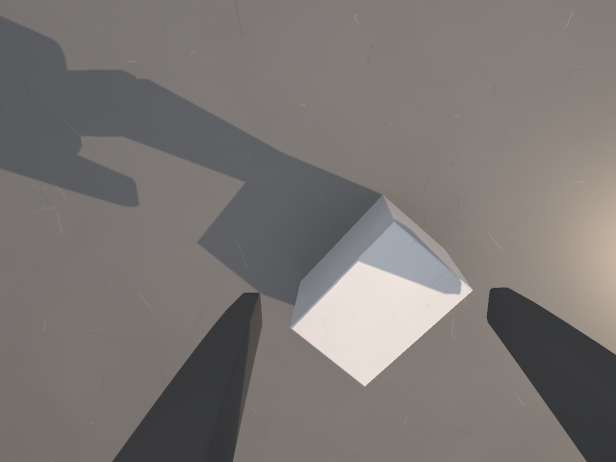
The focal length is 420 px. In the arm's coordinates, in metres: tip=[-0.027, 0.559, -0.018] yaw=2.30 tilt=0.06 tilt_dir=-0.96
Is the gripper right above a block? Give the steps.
Block: pixel (376, 293)
Spot straight below the gripper: (371, 290)
Gap right in the picture: about 0.001 m
Gap up in the picture: about -0.001 m
Picture right, in the arm's axes = (cos(yaw), sin(yaw)) = (cos(2.30), sin(2.30)) = (-0.666, 0.746)
Picture up, in the arm's axes = (-sin(yaw), cos(yaw)) = (-0.746, -0.666)
Move = gap right * picture right + gap up * picture up = 0.001 * (-0.666, 0.746) + (-0.001) * (-0.746, -0.666) = (0.000, 0.001) m
Target = tip + move = (-0.027, 0.559) + (0.000, 0.001) = (-0.027, 0.560) m
Distance to move = sqrt(0.000^2 + 0.001^2) = 0.001 m
Lined up (within 0.02 m)? 0.001 < 0.02, so yes
